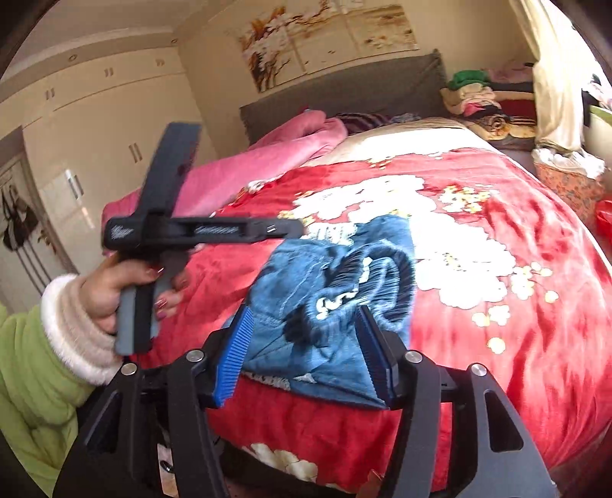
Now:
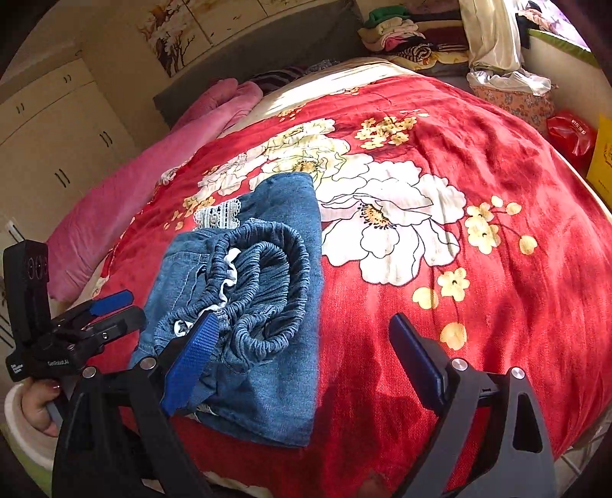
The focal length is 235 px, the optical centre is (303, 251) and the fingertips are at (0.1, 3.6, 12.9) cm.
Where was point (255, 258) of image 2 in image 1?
[382, 268]
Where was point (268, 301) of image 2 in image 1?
[381, 300]
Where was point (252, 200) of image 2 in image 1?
[366, 229]
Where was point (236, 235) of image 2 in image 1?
[374, 248]
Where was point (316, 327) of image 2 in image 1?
[410, 324]
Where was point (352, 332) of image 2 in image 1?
[433, 332]
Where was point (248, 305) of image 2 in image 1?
[370, 300]
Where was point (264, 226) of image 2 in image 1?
[392, 248]
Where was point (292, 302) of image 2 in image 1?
[401, 303]
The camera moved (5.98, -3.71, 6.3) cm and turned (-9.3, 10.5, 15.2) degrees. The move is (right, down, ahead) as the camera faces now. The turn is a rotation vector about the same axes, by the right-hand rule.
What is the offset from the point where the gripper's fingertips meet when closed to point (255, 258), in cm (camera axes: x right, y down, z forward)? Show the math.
In image 1: (382, 268)
Lens distortion: small
Corrected for the turn = (382, 268) rotated by (9.3, -10.5, -15.2) degrees = (334, 215)
Parallax in x = 334 − 255 = 79 px
Pixels from centre = 334 − 303 = 31 px
Depth = (focal length × move right − pixels from centre × move ahead) / parallax = (235 × 5.98 − 31 × 6.3) / 79 = (1405.3 − 195.3) / 79 = 1210 / 79 = 15.3 cm
Right of the camera = (x − centre x) × depth / focal length = (255 − 303) × 15.3 / 235 = -3.1 cm
Down from the camera = (y − centre y) × depth / focal length = (258 − 251) × 15.3 / 235 = 0.5 cm
Offset = (right, down, depth) − fingertips = (-3.1, 0.5, 15.3) − (0.1, 3.6, 12.9) = (-3.2, -3.1, 2.4) cm
Between the fingers? no
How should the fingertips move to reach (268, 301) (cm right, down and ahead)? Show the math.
In image 1: (381, 300)
Lens distortion: too large to triangulate
Depth ≈ 14.2 cm
Right of the camera = (x − centre x) × depth / focal length = (268 − 303) × 14.2 / 235 = -2.1 cm
Down from the camera = (y − centre y) × depth / focal length = (301 − 251) × 14.2 / 235 = 3.0 cm
Offset = (right, down, depth) − fingertips = (-2.1, 3.0, 14.2) − (0.1, 3.6, 12.9) = (-2.2, -0.6, 1.3) cm
Between the fingers? maybe
